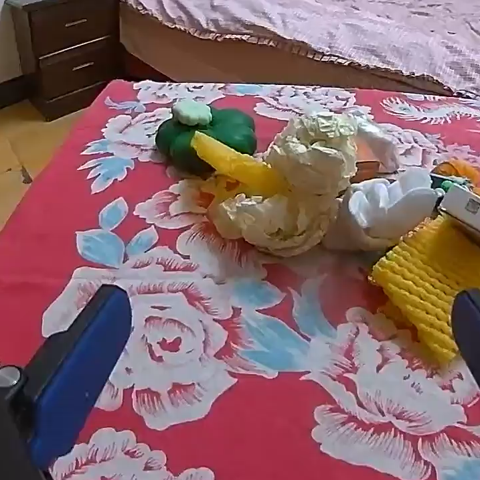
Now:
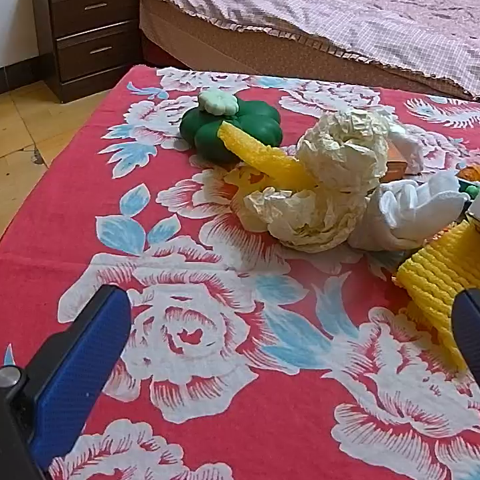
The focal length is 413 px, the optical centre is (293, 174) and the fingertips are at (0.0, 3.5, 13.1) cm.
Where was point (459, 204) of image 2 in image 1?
[431, 200]
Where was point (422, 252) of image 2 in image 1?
[396, 250]
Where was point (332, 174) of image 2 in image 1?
[303, 177]
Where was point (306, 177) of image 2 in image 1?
[279, 182]
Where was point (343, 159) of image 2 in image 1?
[311, 162]
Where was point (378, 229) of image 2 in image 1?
[352, 230]
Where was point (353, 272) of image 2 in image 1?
[330, 273]
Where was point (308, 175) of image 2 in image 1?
[281, 180]
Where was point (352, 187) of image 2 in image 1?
[323, 189]
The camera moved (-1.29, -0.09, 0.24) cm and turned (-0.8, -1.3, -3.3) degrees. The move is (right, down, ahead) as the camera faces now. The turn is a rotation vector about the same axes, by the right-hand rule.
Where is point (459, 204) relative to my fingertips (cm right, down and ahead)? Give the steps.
In image 1: (431, 200)
Lens distortion: too large to triangulate
Depth by eye ≈ 24.4 cm
Right of the camera ≈ 10.4 cm
Down from the camera ≈ 1.9 cm
Offset = (right, down, depth) − fingertips = (10.4, 1.9, 24.4) − (0.0, 3.5, 13.1) = (10.4, -1.6, 11.3) cm
Between the fingers? no
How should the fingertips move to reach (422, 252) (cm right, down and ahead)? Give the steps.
In image 1: (396, 250)
Lens distortion: too large to triangulate
Depth by eye ≈ 24.1 cm
Right of the camera ≈ 7.9 cm
Down from the camera ≈ 4.8 cm
Offset = (right, down, depth) − fingertips = (7.9, 4.8, 24.1) − (0.0, 3.5, 13.1) = (7.9, 1.3, 11.0) cm
Between the fingers? no
